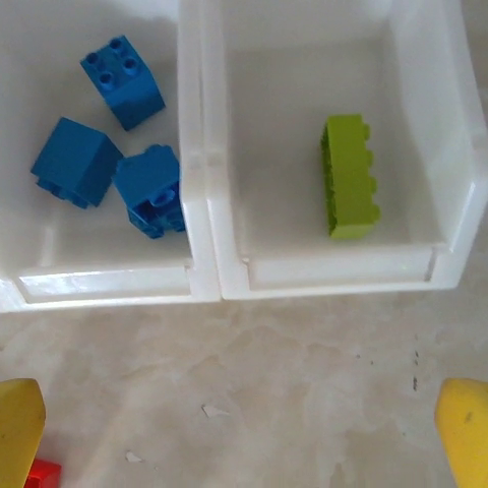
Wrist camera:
**Question:** Spin the picture a full turn in its own plane. Which side of the green lego at (347,160) is the blue brick at (117,70) on then, left or right? Answer in JSON.
**Answer:** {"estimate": "left"}

**Question:** Asked to hand over the left-hand one of the two as seen in the picture, which would you give, the green lego at (347,160) or the blue brick at (117,70)? Answer in JSON.
**Answer:** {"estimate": "the blue brick"}

